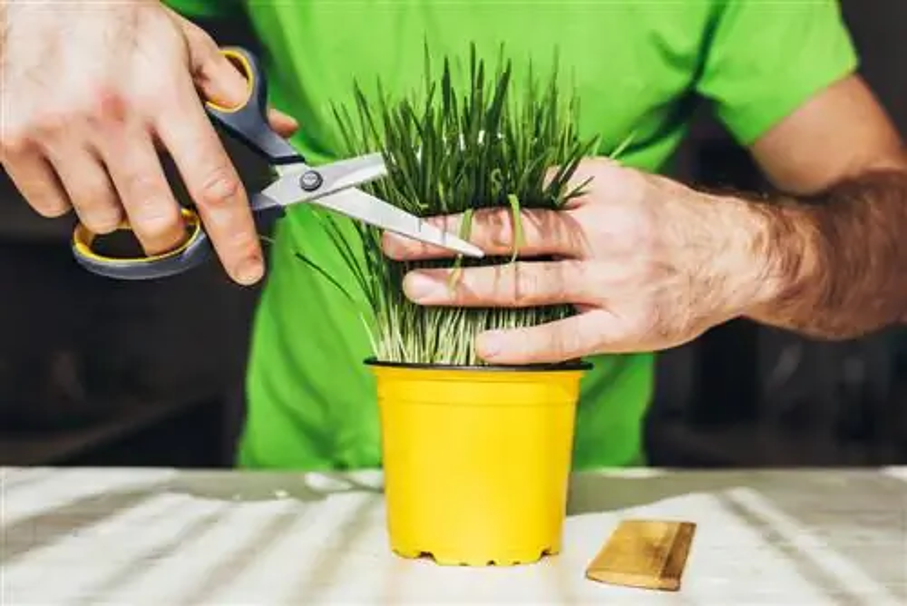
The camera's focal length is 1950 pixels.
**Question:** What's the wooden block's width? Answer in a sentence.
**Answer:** To fit around the wooden block, the fingers should spread 3.6 cm.

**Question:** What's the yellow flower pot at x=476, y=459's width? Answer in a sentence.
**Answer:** To fit around the yellow flower pot at x=476, y=459, the fingers should spread 10.2 cm.

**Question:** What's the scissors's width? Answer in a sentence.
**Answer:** To fit around the scissors, the fingers should spread 8.7 cm.

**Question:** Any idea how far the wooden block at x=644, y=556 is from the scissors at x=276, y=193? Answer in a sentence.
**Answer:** The actual distance between the wooden block at x=644, y=556 and the scissors at x=276, y=193 is close to 27.0 cm.

